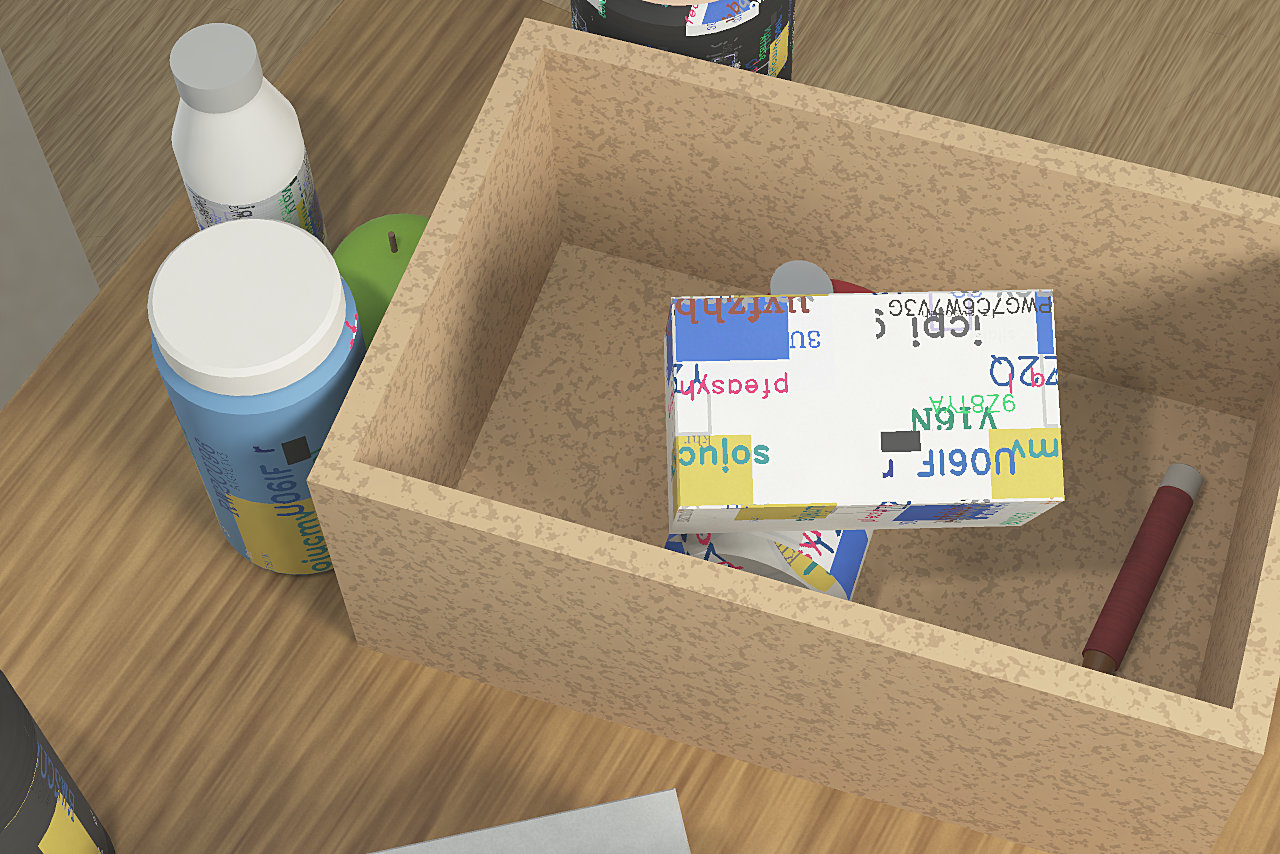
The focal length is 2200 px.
longest extent of the box @ (861, 411): 12.0 centimetres.
the marker vs the box @ (861, 411) farther: The marker.
range the bottle @ (238, 135) to the jar @ (257, 376): 12.0 centimetres.
